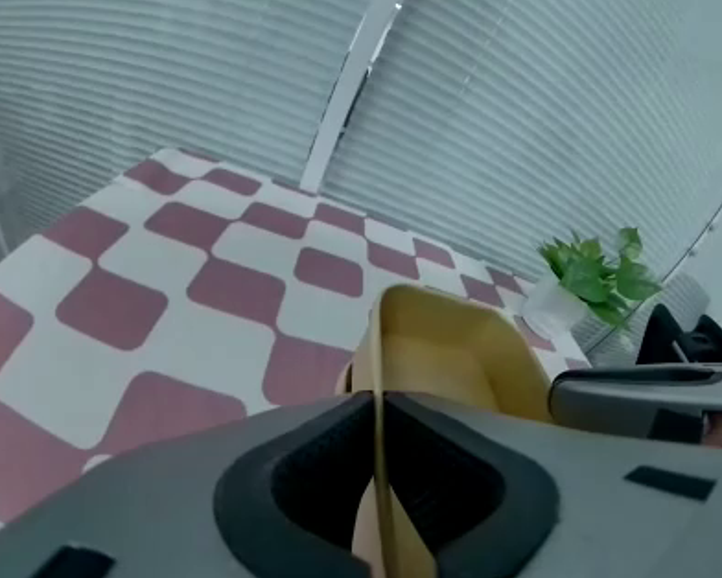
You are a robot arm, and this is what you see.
### The spot at column 547, row 431 and the thin wall at pixel column 457, row 350: which is further from the camera?
The thin wall at pixel column 457, row 350 is more distant.

### What is the distance between the camera and the spot at column 538, row 243? Measure in cm. A rough figure will do.
It's 55 cm away.

### Based on this photo, what's the distance between the spot at column 538, row 243 and the thin wall at pixel column 457, row 350? Measure in cm. A rough figure will do.
It's about 52 cm.

